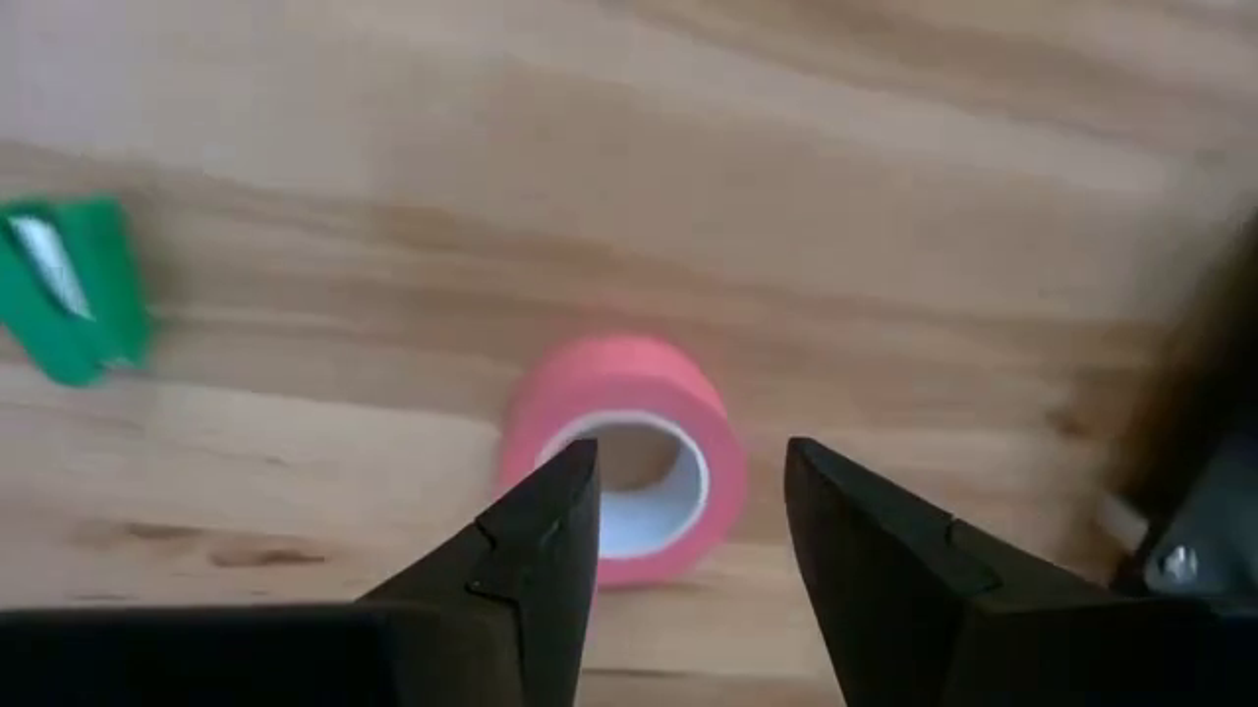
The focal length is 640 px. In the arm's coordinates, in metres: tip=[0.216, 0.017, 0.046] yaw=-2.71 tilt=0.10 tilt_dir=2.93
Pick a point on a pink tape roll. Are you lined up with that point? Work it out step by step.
Pink tape roll: pixel (614, 380)
Spot straight below the gripper: (661, 322)
Error right in the picture ≈ -0.015 m
Error up in the picture ≈ -0.008 m
Picture right, in the arm's axes = (cos(yaw), sin(yaw)) = (cos(-2.71), sin(-2.71)) = (-0.908, -0.418)
Picture up, in the arm's axes = (-sin(yaw), cos(yaw)) = (0.418, -0.908)
Move = error right · picture right + error up · picture up = -0.015 · (-0.908, -0.418) + (-0.008) · (0.418, -0.908) = (0.010, 0.014) m
Goal = tip + move = (0.216, 0.017) + (0.010, 0.014) = (0.226, 0.031) m
Length of the move = √(0.010² + 0.014²) = 0.017 m
Lined up (within 0.02 m)? 0.017 < 0.02, so yes
